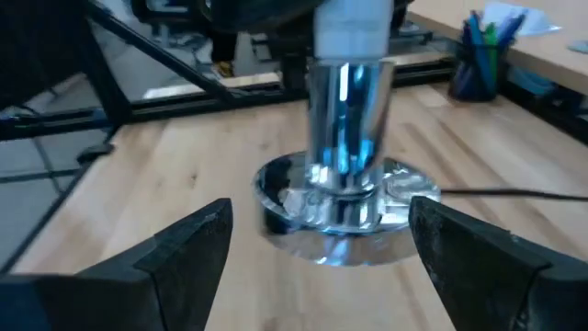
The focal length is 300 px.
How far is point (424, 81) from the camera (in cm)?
60.4
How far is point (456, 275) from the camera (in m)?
0.081
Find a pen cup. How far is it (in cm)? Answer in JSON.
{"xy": [480, 68], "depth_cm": 49.7}
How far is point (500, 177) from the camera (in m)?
0.364
